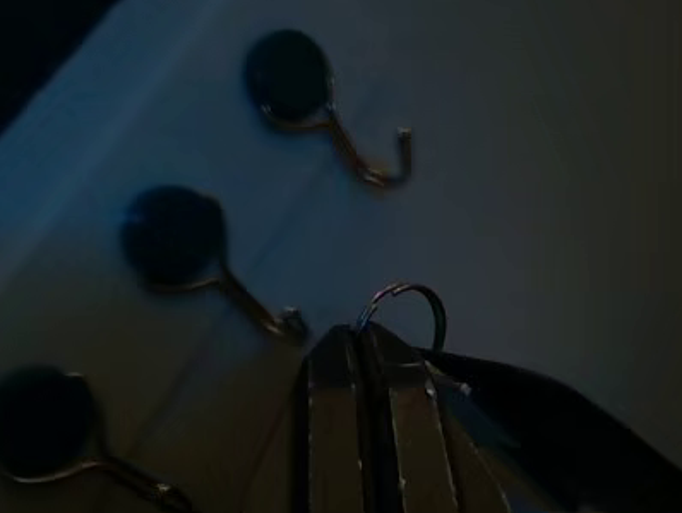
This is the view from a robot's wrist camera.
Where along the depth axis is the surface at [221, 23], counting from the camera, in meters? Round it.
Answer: Approx. 0.14 m.
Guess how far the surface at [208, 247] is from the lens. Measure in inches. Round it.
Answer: Approx. 6 in.
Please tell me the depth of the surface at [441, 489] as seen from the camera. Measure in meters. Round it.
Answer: Approx. 0.07 m.
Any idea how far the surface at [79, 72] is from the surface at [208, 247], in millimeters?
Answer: Approx. 42 mm.
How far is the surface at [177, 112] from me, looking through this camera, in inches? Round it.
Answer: Approx. 5 in.
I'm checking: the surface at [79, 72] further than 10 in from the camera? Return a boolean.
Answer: False
